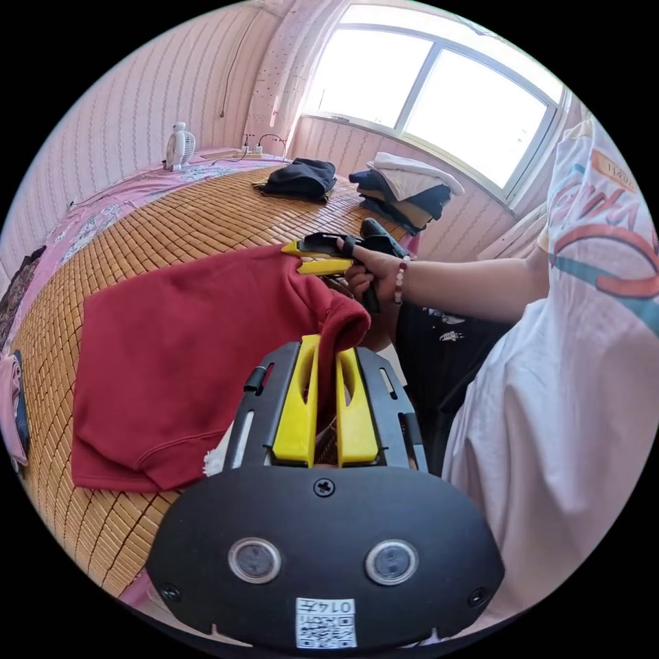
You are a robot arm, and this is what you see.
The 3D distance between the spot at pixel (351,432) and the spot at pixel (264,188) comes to 70.8 cm.
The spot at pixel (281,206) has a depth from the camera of 47.6 cm.
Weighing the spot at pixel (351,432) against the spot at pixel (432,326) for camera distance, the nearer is the spot at pixel (351,432).
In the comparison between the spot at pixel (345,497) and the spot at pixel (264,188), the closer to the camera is the spot at pixel (345,497).
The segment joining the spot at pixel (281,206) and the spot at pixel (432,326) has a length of 51.1 cm.
